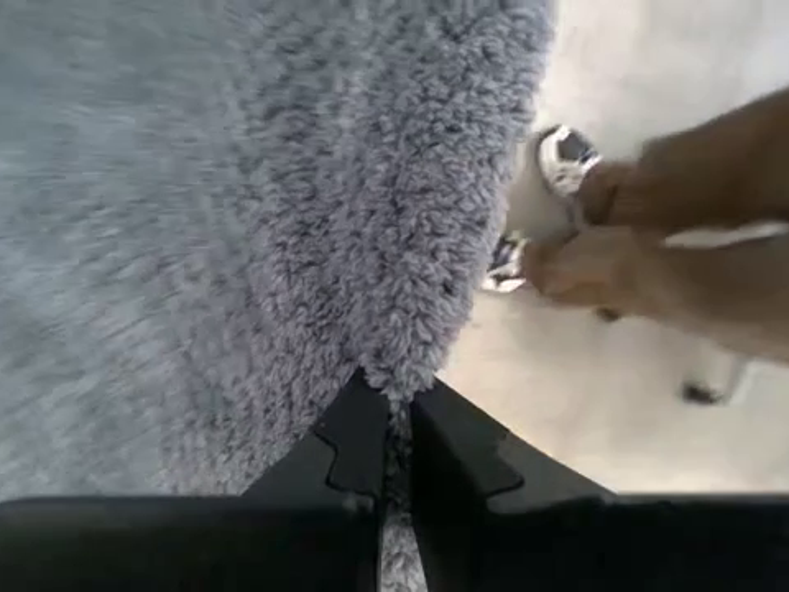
In reality, the shoe at pixel 569,157 is 0.03 m wide.
